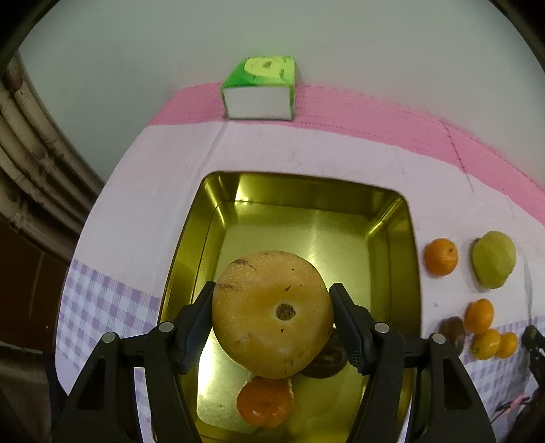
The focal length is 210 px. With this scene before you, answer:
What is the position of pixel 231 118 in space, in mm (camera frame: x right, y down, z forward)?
(-61, -163, 270)

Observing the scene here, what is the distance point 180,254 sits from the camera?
13.8 centimetres

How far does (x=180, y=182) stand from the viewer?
22.4 cm

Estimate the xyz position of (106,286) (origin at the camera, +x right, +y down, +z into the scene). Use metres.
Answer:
(-0.184, 0.062, 0.170)

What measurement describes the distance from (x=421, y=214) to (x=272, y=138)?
0.675 feet

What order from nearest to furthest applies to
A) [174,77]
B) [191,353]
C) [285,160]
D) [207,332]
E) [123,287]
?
1. [191,353]
2. [207,332]
3. [123,287]
4. [285,160]
5. [174,77]

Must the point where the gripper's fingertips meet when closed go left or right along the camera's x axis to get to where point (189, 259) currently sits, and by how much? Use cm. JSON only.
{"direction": "left", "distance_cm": 6.5}

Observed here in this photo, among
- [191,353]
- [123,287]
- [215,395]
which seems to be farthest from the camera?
[123,287]

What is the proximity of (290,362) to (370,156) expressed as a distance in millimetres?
247

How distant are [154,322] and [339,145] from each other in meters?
0.287

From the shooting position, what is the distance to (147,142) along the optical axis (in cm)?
26.7

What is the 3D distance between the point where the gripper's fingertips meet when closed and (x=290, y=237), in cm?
6.8

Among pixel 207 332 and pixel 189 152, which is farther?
pixel 189 152

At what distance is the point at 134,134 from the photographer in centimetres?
48.1

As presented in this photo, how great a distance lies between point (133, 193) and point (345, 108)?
339 millimetres

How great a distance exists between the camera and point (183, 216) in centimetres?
20.3

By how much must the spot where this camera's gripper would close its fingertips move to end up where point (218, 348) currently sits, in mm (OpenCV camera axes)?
(-45, 63, 19)

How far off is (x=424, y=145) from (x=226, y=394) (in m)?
0.406

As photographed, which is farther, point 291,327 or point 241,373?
point 241,373

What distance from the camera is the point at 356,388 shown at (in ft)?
0.422

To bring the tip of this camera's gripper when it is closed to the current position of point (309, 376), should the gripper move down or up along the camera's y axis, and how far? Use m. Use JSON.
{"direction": "down", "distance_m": 0.071}

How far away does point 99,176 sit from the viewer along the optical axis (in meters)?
0.717

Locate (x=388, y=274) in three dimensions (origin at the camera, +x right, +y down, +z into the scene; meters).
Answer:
(0.107, 0.041, 0.170)

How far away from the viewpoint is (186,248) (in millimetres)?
147

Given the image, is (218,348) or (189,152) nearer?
(218,348)

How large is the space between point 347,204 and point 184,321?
0.163m

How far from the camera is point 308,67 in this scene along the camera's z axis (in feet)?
0.932
